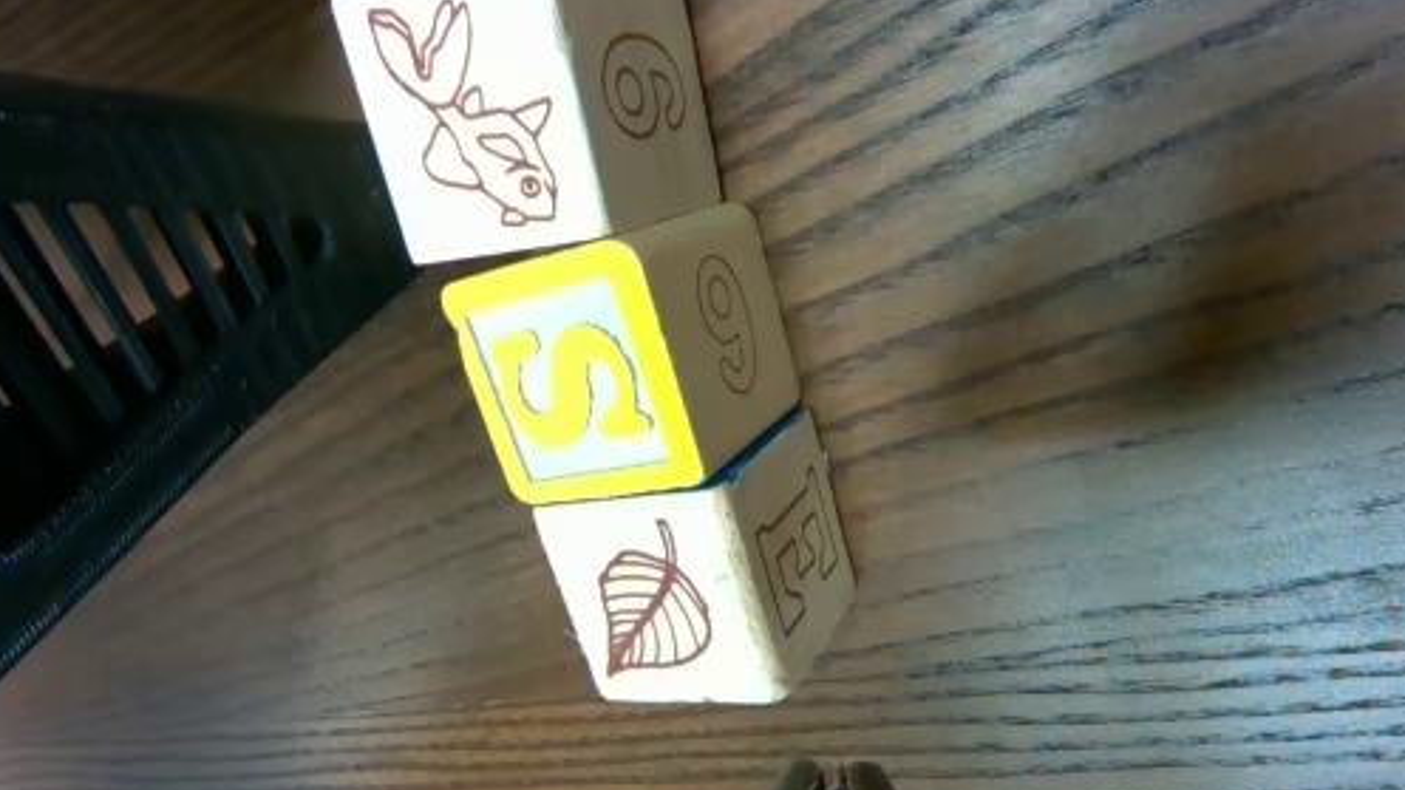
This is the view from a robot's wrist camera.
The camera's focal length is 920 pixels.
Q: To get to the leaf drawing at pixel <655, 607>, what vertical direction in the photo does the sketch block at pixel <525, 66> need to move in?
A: down
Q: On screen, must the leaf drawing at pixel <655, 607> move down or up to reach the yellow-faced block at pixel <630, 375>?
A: up
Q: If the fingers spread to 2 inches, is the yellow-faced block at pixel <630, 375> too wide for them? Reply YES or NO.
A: NO
